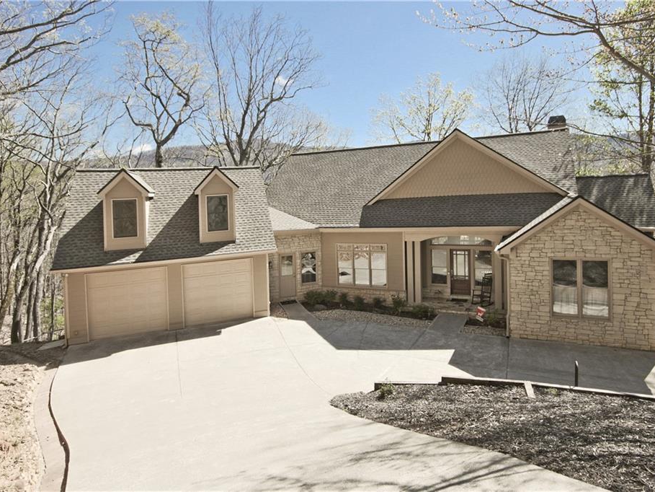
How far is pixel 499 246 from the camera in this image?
12591 mm

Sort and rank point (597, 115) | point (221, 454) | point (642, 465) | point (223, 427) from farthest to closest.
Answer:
point (597, 115) → point (223, 427) → point (221, 454) → point (642, 465)

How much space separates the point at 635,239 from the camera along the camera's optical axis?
35.9 feet

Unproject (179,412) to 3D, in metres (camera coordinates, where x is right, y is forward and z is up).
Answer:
(-2.73, 7.83, -3.07)

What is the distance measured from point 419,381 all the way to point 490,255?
29.8ft

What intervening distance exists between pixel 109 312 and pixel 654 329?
15588mm

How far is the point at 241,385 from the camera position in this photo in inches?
358

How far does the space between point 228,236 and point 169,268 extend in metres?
2.21

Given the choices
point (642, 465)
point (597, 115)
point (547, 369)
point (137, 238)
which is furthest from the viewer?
point (597, 115)

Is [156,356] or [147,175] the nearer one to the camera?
[156,356]

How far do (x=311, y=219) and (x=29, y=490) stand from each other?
45.7 feet

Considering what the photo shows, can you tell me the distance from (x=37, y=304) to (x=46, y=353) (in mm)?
11917

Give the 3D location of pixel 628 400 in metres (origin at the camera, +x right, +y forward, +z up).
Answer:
(5.01, 6.77, -2.56)

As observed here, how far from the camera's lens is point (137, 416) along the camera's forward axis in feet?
25.5

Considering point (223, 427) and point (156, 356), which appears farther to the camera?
point (156, 356)

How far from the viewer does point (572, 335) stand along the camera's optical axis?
11632mm

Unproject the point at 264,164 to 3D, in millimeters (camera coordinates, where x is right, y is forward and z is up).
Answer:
(-4875, 32445, 6330)

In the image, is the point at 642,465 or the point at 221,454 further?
the point at 221,454

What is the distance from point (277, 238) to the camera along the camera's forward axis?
56.9ft

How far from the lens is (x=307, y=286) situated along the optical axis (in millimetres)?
17871

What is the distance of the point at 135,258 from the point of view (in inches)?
517

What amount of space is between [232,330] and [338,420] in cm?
756

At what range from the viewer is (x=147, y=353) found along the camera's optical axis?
1162 centimetres
